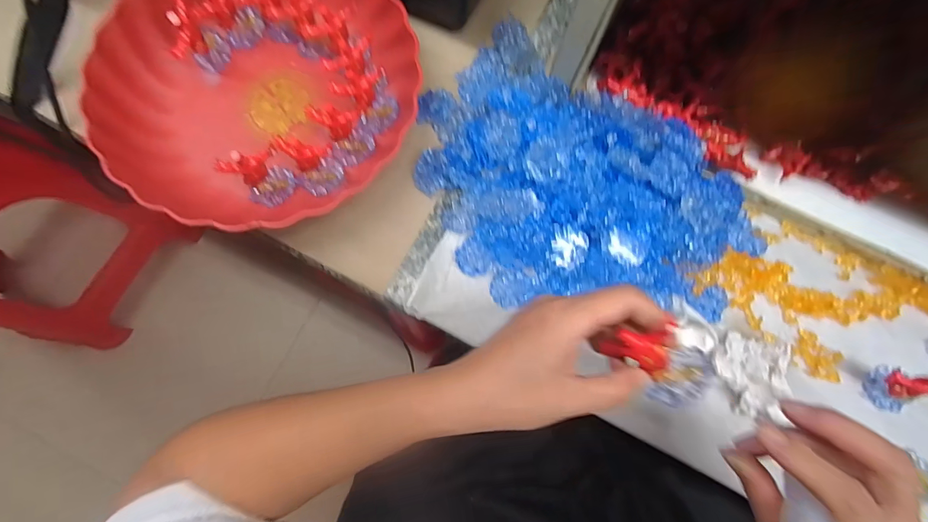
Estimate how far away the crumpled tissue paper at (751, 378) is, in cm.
31.6
